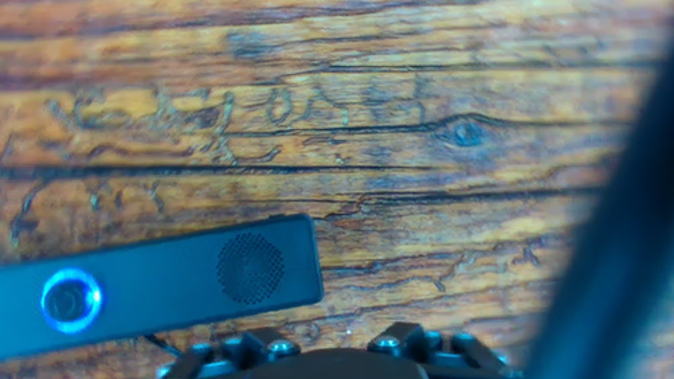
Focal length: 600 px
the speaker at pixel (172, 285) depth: 39cm
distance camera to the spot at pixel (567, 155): 45cm
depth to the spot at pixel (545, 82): 45cm
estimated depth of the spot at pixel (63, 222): 45cm
